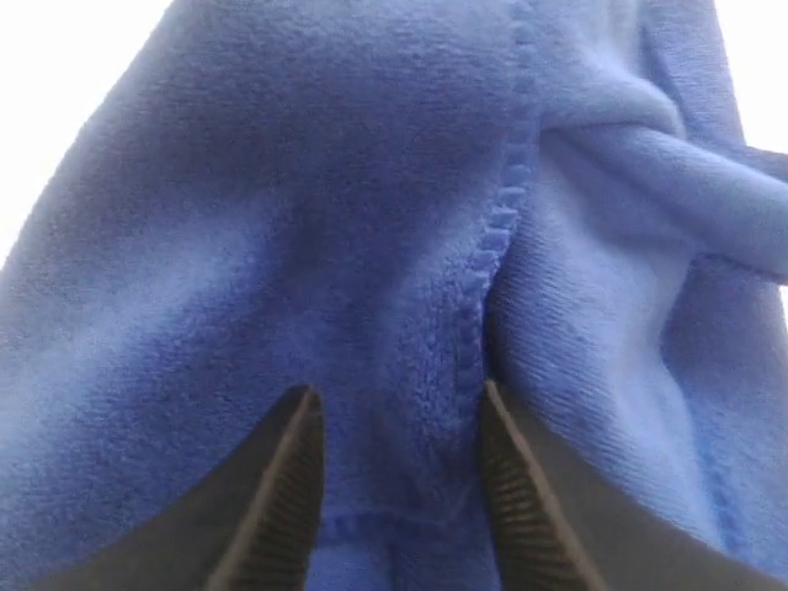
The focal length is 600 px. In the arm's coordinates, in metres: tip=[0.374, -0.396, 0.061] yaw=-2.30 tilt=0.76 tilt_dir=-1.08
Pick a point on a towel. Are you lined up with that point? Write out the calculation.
Towel: at (371, 222)
Spot straight below the gripper: (385, 433)
Gap right in the picture: about -0.008 m
Gap up in the picture: about 0.042 m
Picture right, in the arm's axes = (cos(yaw), sin(yaw)) = (cos(-2.30), sin(-2.30)) = (-0.666, -0.746)
Picture up, in the arm's axes = (-sin(yaw), cos(yaw)) = (0.746, -0.666)
Move = gap right * picture right + gap up * picture up = -0.008 * (-0.666, -0.746) + 0.042 * (0.746, -0.666) = (0.037, -0.022) m
New position = tip + move = (0.374, -0.396) + (0.037, -0.022) = (0.411, -0.418) m
Length of the move = sqrt(0.037^2 + (-0.022)^2) = 0.043 m
Lined up (within 0.02 m)? 0.043 >= 0.02, so no
